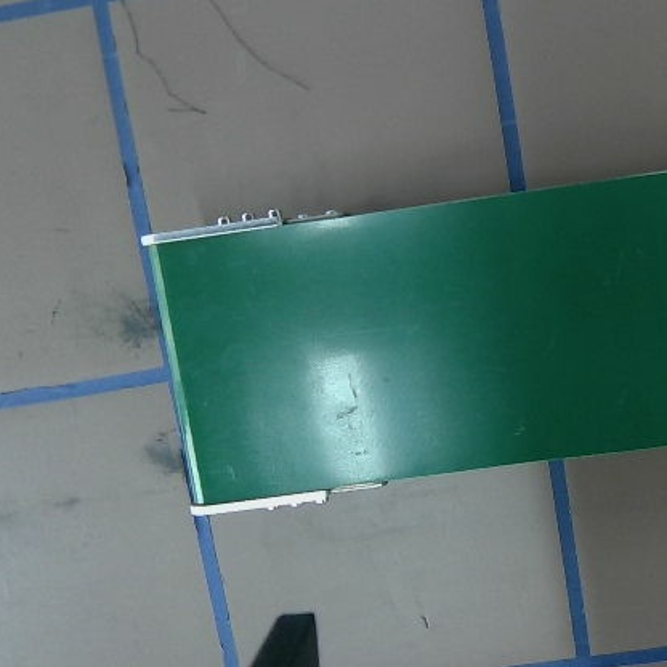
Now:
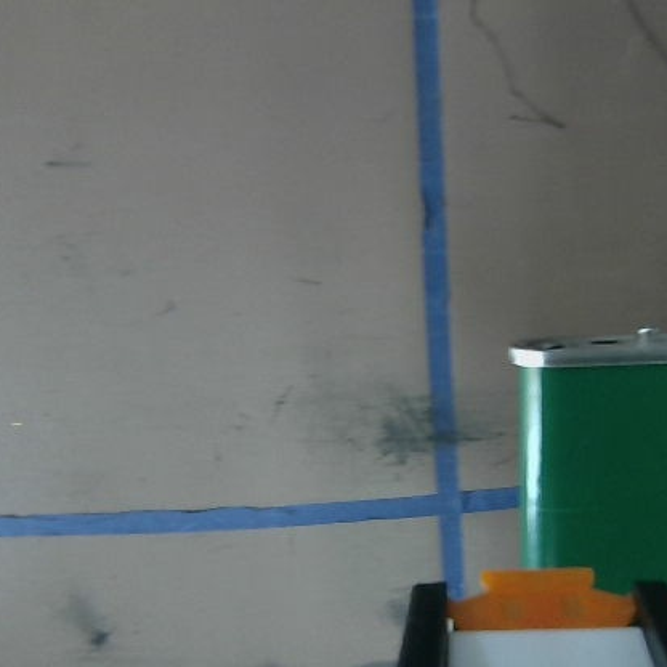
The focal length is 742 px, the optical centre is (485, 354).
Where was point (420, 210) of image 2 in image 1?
[125, 176]
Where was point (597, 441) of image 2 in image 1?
[195, 289]
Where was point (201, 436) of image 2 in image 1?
[8, 341]
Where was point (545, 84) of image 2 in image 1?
[190, 87]
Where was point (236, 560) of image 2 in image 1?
[40, 424]
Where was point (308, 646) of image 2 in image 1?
[95, 483]
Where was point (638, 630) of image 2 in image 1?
on the gripper
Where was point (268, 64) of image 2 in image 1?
[20, 98]
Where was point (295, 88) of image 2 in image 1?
[38, 110]
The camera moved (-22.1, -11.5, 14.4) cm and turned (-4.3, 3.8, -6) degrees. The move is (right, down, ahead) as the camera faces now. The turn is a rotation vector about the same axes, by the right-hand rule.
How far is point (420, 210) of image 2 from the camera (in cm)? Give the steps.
In image 1: (125, 176)
Lens distortion: small
Without the rotation = (125, 176) rotated by (4.3, -3.8, 6) degrees = (78, 67)
Parallax in x = 78 - 420 = -342 px
Pixels from centre = 78 - 485 = -407 px
Depth = (focal length * move right - pixels from centre * move ahead) / parallax = (742 * (-22.1) - (-407) * 14.4) / (-342) = (-16398.2 - (-5860.8)) / (-342) = -10537.4 / (-342) = 30.8 cm
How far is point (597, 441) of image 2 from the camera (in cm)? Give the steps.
In image 1: (195, 289)
Lens distortion: small
Without the rotation = (195, 289) rotated by (4.3, -3.8, 6) degrees = (145, 196)
Parallax in x = 145 - 597 = -452 px
Pixels from centre = 145 - 485 = -340 px
Depth = (focal length * move right - pixels from centre * move ahead) / parallax = (742 * (-22.1) - (-340) * 14.4) / (-452) = (-16398.2 - (-4896)) / (-452) = -11502.2 / (-452) = 25.4 cm
